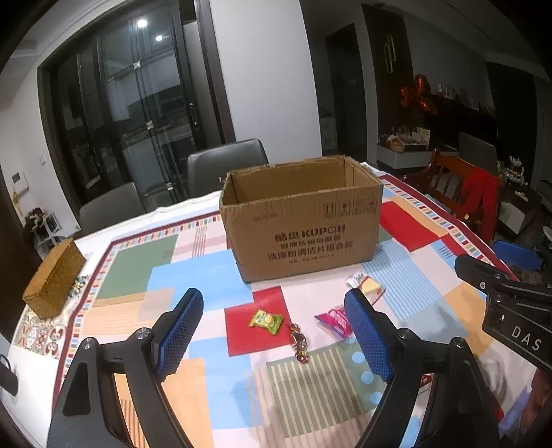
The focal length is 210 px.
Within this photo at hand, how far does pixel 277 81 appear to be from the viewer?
43.67 inches

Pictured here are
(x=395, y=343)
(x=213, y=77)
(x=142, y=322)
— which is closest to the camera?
(x=395, y=343)

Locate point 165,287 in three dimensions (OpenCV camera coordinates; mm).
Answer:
(-215, 105, 374)

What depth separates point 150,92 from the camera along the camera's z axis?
1.047m

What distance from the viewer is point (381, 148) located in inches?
84.95

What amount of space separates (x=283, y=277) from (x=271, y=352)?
0.441 feet

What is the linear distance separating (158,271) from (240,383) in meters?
0.310

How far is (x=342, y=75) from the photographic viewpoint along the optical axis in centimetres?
241.4

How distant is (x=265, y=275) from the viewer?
344mm

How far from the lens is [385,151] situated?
2094mm

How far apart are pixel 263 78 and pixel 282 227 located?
4.147 feet

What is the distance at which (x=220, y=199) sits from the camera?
288 mm

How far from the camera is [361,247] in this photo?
1.064ft

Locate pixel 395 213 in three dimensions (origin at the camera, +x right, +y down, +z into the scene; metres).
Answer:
(0.297, -0.051, 0.455)

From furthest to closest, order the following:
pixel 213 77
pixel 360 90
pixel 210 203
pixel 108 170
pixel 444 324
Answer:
pixel 360 90 > pixel 108 170 > pixel 213 77 > pixel 210 203 > pixel 444 324

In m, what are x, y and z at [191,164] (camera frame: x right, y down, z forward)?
(-0.382, -0.325, 0.902)

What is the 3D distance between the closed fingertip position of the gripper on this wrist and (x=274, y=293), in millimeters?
207

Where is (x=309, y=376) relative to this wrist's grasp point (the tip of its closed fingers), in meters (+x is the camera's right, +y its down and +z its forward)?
(0.044, 0.139, 0.084)

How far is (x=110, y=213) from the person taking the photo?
0.719 m

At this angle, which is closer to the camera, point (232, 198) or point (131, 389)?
point (131, 389)

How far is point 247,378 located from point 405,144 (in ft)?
8.322

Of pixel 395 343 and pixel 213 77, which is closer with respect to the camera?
pixel 395 343

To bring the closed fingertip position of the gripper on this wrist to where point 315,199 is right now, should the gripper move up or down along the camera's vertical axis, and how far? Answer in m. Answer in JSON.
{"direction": "up", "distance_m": 0.080}

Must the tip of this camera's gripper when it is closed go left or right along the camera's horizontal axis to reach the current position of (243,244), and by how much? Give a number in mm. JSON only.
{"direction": "left", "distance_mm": 43}

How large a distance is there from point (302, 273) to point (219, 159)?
29.81 inches

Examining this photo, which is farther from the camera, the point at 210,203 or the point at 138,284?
the point at 210,203

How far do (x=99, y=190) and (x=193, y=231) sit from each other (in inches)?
69.44
